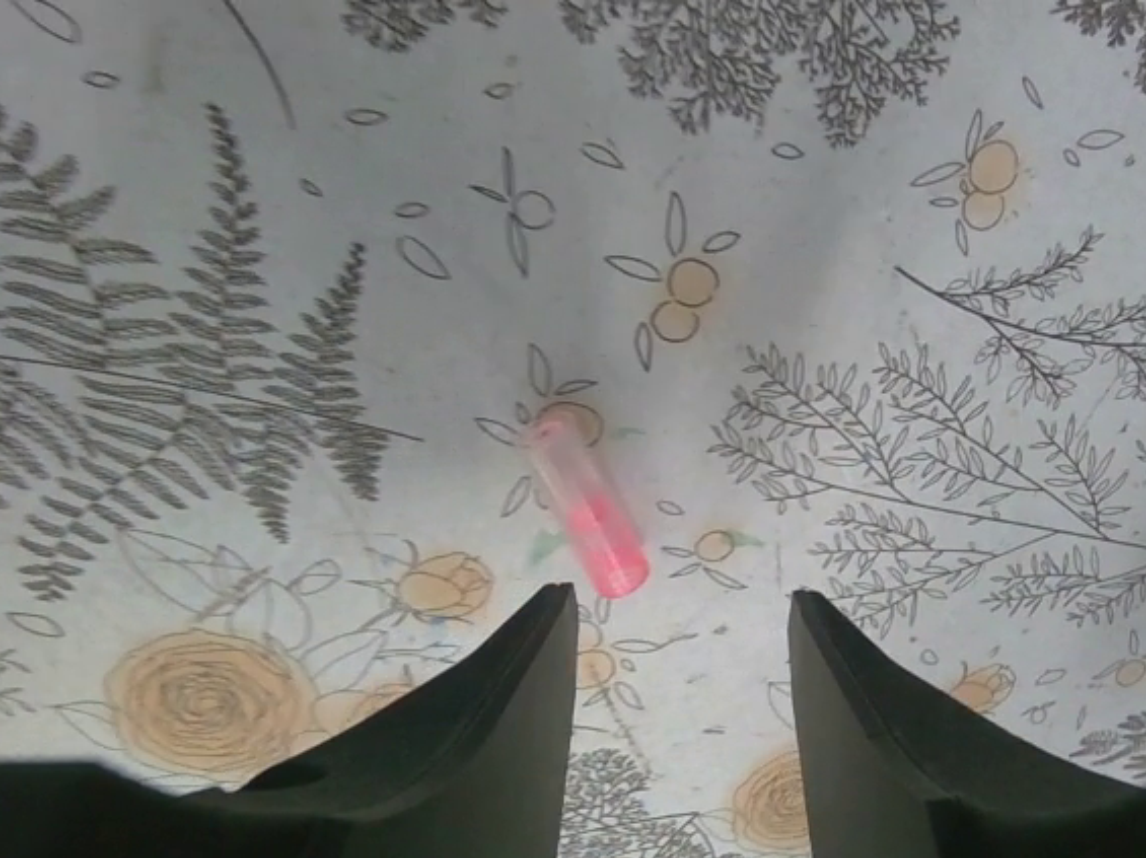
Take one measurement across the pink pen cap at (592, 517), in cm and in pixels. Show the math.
Physical size ~ 4.0 cm
Opposite edges: (539, 421), (632, 590)
Apparent size = sqrt((632 - 539)**2 + (590 - 421)**2) = 193 px
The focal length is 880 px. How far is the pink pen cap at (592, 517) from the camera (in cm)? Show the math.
Depth = focal length * physical size / apparent size = 880 * 4.0 / 193 = 18.2 cm
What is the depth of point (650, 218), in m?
0.15
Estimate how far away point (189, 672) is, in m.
0.18
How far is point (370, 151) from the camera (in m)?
0.14
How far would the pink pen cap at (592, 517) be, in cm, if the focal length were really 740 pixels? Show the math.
Depth = focal length * physical size / apparent size = 740 * 4.0 / 193 = 15.3 cm
